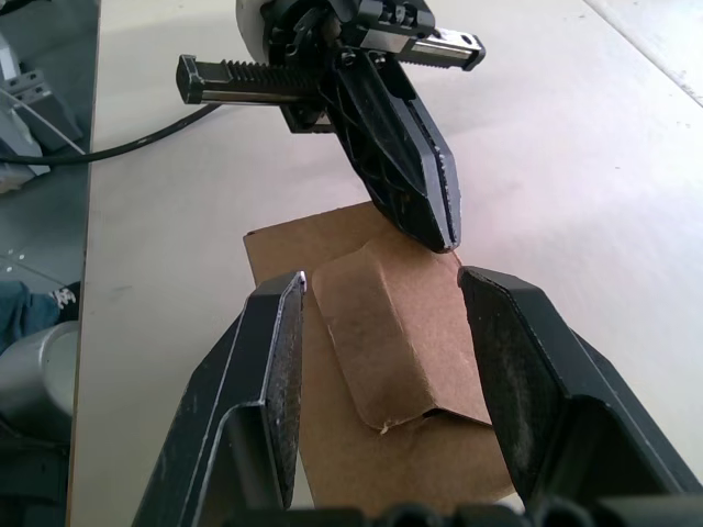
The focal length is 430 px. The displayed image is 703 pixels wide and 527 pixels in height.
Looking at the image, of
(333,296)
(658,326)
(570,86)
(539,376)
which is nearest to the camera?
(539,376)

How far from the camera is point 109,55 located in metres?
0.292

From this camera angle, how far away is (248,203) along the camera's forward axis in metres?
0.218

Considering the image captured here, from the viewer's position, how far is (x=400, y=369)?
11.0 centimetres

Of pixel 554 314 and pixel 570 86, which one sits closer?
pixel 554 314

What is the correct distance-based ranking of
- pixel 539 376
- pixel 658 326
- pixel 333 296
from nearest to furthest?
1. pixel 539 376
2. pixel 333 296
3. pixel 658 326

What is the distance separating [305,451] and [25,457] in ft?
0.868

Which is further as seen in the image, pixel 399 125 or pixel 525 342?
pixel 399 125

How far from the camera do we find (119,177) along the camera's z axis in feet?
0.774

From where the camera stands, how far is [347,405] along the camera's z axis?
0.361ft

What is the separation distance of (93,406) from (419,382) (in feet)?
0.457

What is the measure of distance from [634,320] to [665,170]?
0.310 ft

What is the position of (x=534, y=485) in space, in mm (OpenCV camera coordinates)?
(28, 34, 68)

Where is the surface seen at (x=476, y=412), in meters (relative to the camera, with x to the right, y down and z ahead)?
(0.028, 0.034, 0.102)

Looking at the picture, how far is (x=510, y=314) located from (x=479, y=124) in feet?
0.661

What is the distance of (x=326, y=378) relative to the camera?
0.115 metres

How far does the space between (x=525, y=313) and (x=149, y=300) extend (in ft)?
0.568

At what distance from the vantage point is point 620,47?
10.99 inches

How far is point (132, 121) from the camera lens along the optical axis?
258 mm

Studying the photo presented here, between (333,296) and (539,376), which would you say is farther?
(333,296)

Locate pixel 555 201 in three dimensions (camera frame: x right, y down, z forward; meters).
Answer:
(0.100, -0.033, 0.218)

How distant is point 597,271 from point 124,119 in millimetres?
275

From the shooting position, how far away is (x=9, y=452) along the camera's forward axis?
10.47 inches
